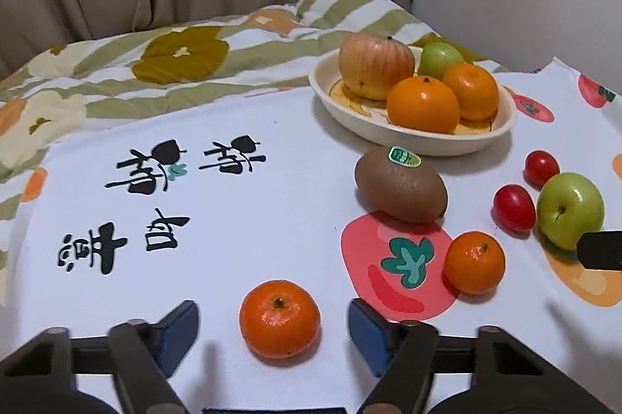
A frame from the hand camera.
distant one of the small orange at pixel (280,318), the kiwi at pixel (400,192):
kiwi
the small orange at pixel (280,318) physical width (cm):
3.8
the white cloth at pixel (229,227) camera range (cm):
24.1
the white cloth at pixel (229,227) distance from the kiwi at pixel (400,192) (cm):
11.2
